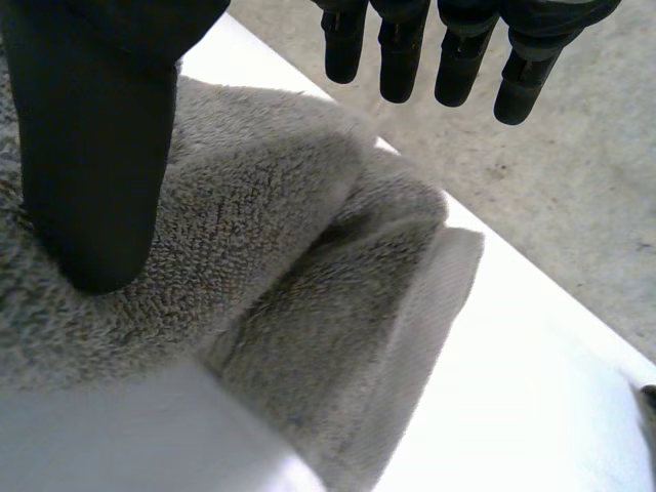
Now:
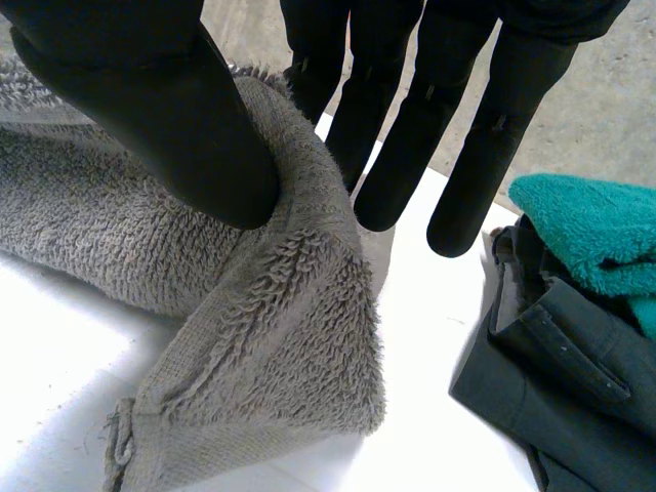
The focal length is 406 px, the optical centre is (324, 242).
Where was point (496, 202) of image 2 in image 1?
[630, 342]
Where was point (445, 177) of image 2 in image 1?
[576, 300]
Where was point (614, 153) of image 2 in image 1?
out of view
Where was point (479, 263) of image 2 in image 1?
[636, 429]
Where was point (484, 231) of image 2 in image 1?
[630, 381]
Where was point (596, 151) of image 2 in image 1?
out of view
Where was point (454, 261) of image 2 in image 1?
[611, 420]
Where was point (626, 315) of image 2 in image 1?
out of view
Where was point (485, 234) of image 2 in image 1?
[632, 386]
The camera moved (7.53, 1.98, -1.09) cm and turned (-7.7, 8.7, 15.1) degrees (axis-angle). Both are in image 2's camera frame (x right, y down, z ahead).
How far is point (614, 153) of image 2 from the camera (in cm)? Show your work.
In image 1: out of view, so can't triangulate
Depth by eye ≈ 55.5 cm
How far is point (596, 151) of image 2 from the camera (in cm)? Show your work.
In image 1: out of view, so can't triangulate
Depth by eye ≈ 55.9 cm
